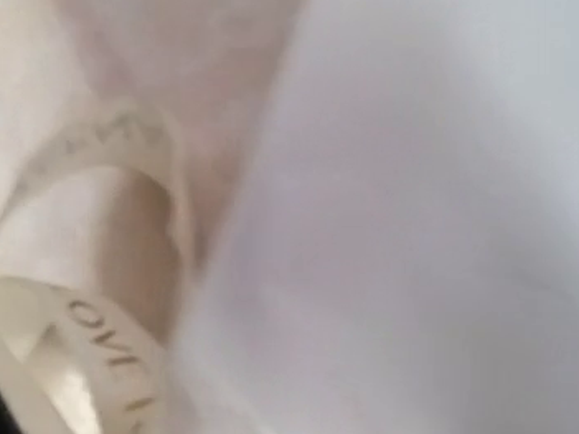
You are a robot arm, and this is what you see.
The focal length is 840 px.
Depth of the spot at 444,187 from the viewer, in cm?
Roughly 18.1 centimeters.
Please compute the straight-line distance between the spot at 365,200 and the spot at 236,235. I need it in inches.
Somewhere around 1.2 inches.
